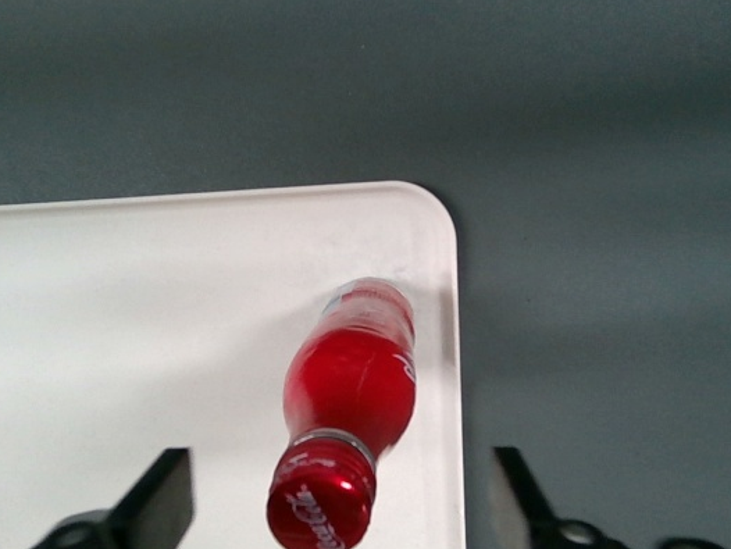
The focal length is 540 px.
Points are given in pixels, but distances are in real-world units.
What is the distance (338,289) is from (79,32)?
7.90 inches

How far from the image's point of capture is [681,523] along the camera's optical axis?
321 millimetres

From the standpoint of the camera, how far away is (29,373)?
328 mm

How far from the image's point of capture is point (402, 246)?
30.2cm

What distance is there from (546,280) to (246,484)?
0.720 feet

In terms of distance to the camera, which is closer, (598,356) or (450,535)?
(598,356)

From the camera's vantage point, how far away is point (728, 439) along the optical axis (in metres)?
0.311

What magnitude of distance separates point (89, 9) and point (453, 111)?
0.676 feet

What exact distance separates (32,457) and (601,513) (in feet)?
1.170

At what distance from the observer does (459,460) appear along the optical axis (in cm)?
31.8

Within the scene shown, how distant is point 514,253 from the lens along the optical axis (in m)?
0.300

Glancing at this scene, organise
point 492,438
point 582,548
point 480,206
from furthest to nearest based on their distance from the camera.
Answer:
point 492,438 > point 480,206 > point 582,548

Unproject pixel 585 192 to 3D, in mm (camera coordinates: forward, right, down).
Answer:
(293, 121, -45)

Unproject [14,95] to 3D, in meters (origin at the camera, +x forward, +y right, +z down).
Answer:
(0.301, -0.198, -0.101)

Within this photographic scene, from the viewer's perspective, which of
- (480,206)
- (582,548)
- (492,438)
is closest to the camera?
(582,548)

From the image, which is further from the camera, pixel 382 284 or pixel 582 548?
pixel 382 284

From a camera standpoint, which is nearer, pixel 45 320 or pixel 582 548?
pixel 582 548

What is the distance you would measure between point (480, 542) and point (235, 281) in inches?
8.69

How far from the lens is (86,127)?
301mm

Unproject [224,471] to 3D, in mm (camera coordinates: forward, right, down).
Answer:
(331, -88, 123)

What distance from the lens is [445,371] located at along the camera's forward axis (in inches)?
12.26

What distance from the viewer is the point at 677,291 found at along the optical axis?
0.299 metres

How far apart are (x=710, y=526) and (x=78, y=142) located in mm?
438
